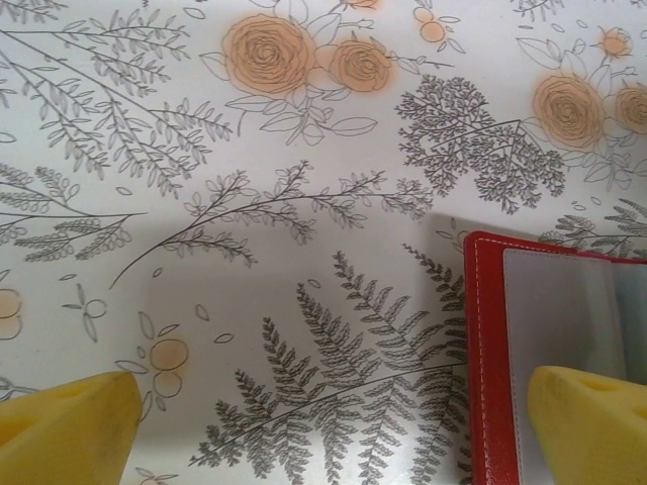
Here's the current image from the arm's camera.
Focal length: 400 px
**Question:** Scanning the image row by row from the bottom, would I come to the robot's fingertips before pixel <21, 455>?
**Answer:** No.

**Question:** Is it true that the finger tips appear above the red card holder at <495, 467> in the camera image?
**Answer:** Yes.

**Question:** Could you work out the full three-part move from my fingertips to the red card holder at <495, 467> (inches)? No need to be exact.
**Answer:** Seen from the gripper's frame, the fingertips reach the red card holder at <495, 467> by moving 2 inches right, 2 inches down and 1 inch forward.

